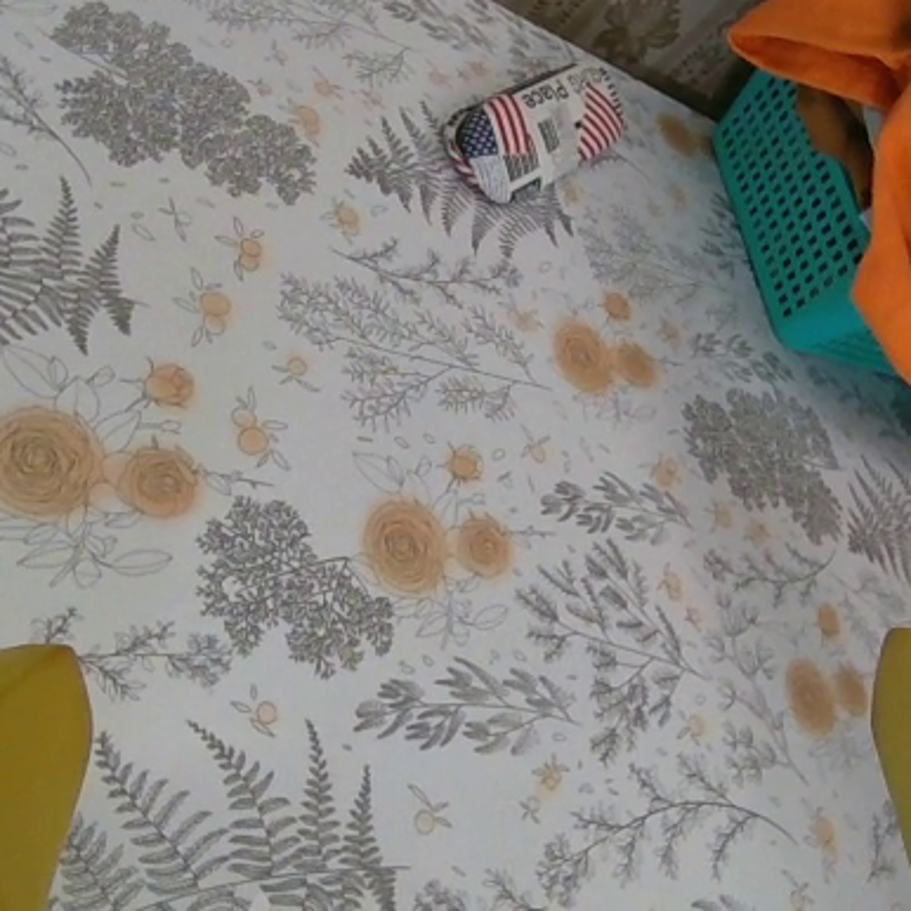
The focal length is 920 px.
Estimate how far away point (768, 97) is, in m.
0.651
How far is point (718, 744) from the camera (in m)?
0.436
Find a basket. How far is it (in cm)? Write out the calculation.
Location: (780, 218)
Edge pixels: (751, 75), (848, 364)
Apparent size = sqrt((848 - 751)**2 + (364 - 75)**2) = 305 px
Actual size ~ 22.0 cm
Depth = focal length * actual size / apparent size = 920 * 22.0 / 305 = 66.4 cm
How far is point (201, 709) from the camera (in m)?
0.306
